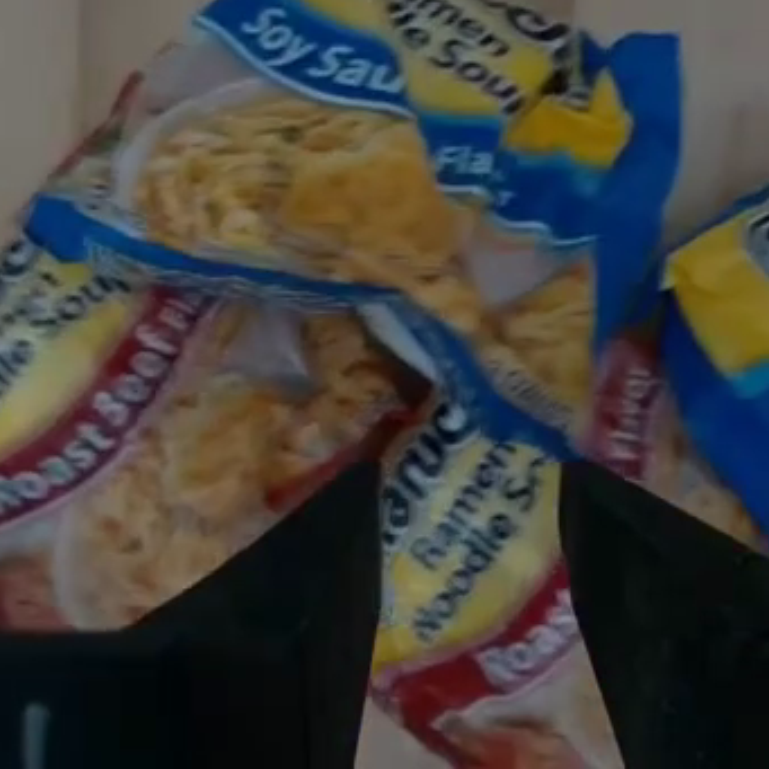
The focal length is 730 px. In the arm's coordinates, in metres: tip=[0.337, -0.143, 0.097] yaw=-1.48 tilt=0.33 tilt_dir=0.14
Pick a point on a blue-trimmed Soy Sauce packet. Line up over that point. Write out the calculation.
Blue-trimmed Soy Sauce packet: at (361, 161)
Going straight down, the gripper lands at: (461, 441)
Gap right in the image: about -0.021 m
Gap up in the image: about 0.059 m
Image right, in the arm's axes = (cos(yaw), sin(yaw)) = (cos(-1.48), sin(-1.48)) = (0.091, -0.996)
Image up, in the arm's axes = (-sin(yaw), cos(yaw)) = (0.996, 0.091)
Move = gap right * image right + gap up * image up = -0.021 * (0.091, -0.996) + 0.059 * (0.996, 0.091) = (0.057, 0.026) m
Goal = tip + move = (0.337, -0.143) + (0.057, 0.026) = (0.394, -0.117) m
Length of the move = sqrt(0.057^2 + 0.026^2) = 0.063 m
Lined up already (within 0.02 m)? 0.063 >= 0.02, so no
